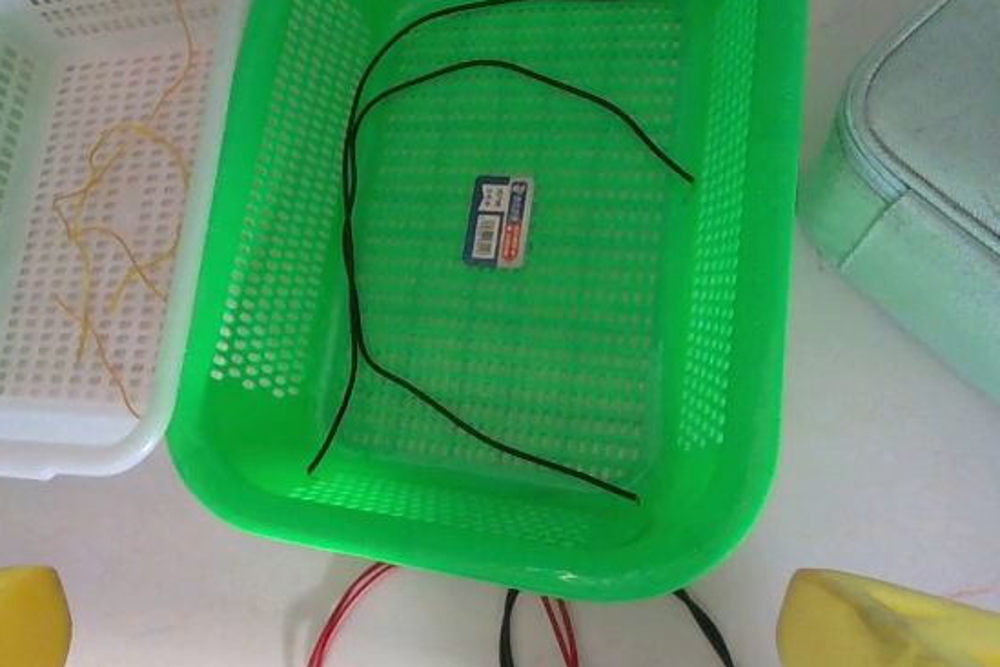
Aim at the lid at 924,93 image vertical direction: Up
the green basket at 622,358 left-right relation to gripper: Right
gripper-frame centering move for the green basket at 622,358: Right: 0.10 metres / down: 0.10 metres
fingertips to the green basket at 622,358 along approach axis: 0.26 metres
